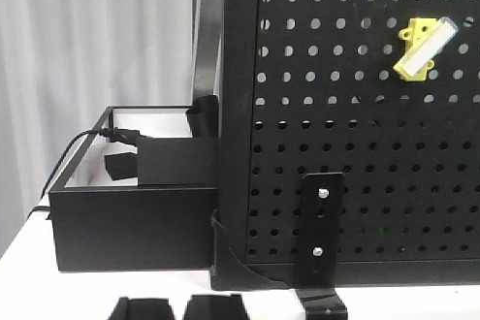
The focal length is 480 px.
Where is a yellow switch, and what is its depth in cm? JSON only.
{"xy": [423, 46], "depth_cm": 29.0}
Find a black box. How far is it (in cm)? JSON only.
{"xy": [134, 213], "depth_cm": 37.7}
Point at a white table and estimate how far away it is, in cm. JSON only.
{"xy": [94, 297], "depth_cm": 36.6}
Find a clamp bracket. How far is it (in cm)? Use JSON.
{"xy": [321, 239], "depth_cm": 34.9}
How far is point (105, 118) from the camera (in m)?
0.665
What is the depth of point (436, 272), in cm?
36.6
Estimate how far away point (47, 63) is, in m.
1.013
